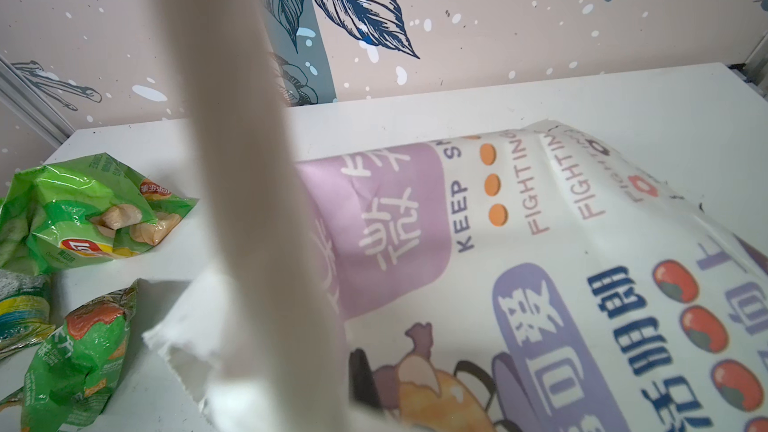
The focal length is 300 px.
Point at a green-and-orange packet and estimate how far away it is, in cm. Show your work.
Location: (81, 213)
Edges: (50, 164), (70, 267)
Apparent size = sqrt((70 - 50)**2 + (267 - 164)**2) = 105 px
True size ~ 11.4 cm
Distance from the camera = focal length * true size / apparent size = 300 * 11.4 / 105 = 32.6 cm
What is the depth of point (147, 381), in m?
0.28
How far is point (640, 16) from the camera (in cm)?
37.4
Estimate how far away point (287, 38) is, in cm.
46.6
